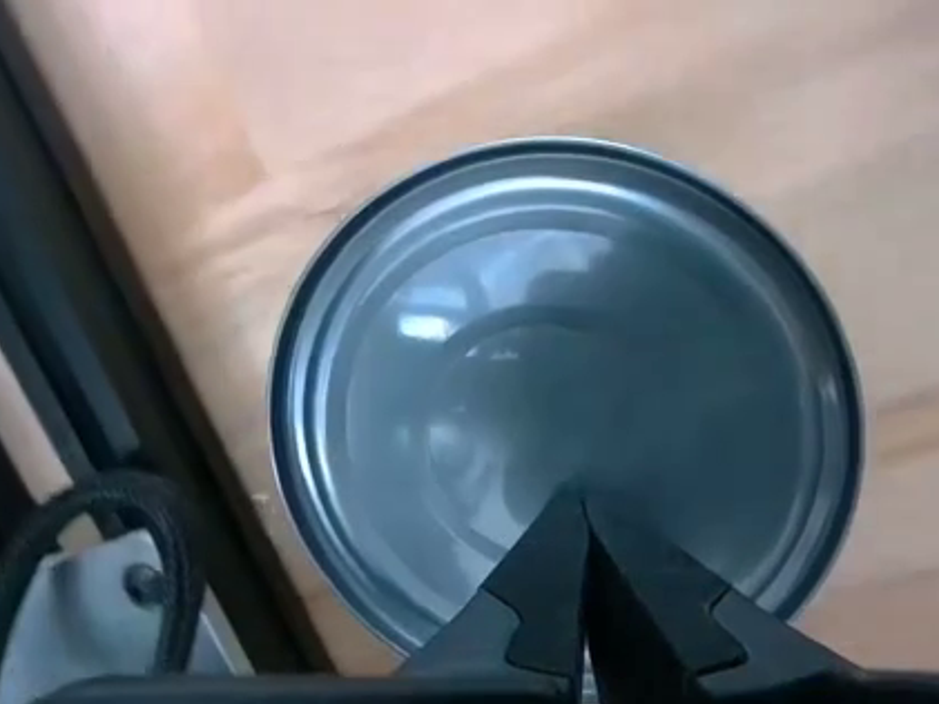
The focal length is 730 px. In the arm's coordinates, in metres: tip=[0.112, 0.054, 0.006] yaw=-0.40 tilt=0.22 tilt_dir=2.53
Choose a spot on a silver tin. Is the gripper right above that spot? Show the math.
Silver tin: at (565, 335)
Spot straight below the gripper: (605, 483)
Gap right in the image ≈ -0.006 m
Gap up in the image ≈ 0.028 m
Image right, in the arm's axes = (cos(yaw), sin(yaw)) = (cos(-0.40), sin(-0.40)) = (0.921, -0.389)
Image up, in the arm's axes = (-sin(yaw), cos(yaw)) = (0.389, 0.921)
Move = gap right × image right + gap up × image up = -0.006 × (0.921, -0.389) + 0.028 × (0.389, 0.921) = (0.005, 0.028) m
Goal = tip + move = (0.112, 0.054) + (0.005, 0.028) = (0.117, 0.082) m
Distance to move = √(0.005² + 0.028²) = 0.028 m
Lined up (within 0.02 m)? 0.028 ≥ 0.02, so no
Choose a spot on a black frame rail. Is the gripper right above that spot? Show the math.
Black frame rail: at (12, 257)
Spot straight below the gripper: (605, 483)
Gap right in the image ≈ -0.104 m
Gap up in the image ≈ 0.038 m
Image right, in the arm's axes = (cos(yaw), sin(yaw)) = (cos(-0.40), sin(-0.40)) = (0.921, -0.389)
Image up, in the arm's axes = (-sin(yaw), cos(yaw)) = (0.389, 0.921)
Move = gap right × image right + gap up × image up = -0.104 × (0.921, -0.389) + 0.038 × (0.389, 0.921) = (-0.081, 0.075) m
Goal = tip + move = (0.112, 0.054) + (-0.081, 0.075) = (0.031, 0.129) m
Distance to move = √((-0.081)² + 0.075²) = 0.110 m
Lined up (within 0.02 m)? 0.110 ≥ 0.02, so no
